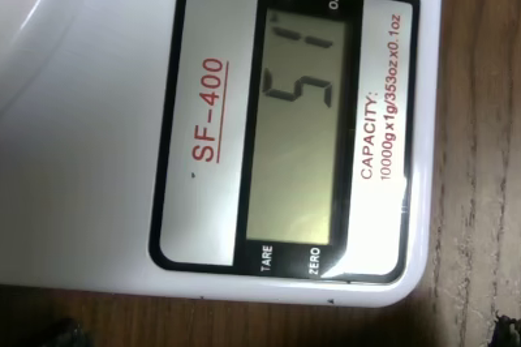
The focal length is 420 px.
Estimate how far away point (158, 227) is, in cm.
8.8
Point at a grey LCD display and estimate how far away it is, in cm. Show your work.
Position in the image: (304, 59)
Edges: (287, 241), (307, 16)
Size in pixels = √((307 − 287)² + (241 − 16)²) = 226 px
Real size ≈ 5.2 cm
Depth = focal length × real size / size in pixels = 420 × 5.2 / 226 = 9.7 cm
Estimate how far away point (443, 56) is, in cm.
11.9
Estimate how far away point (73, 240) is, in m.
0.09
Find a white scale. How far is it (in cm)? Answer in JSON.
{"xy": [155, 120], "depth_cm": 9.0}
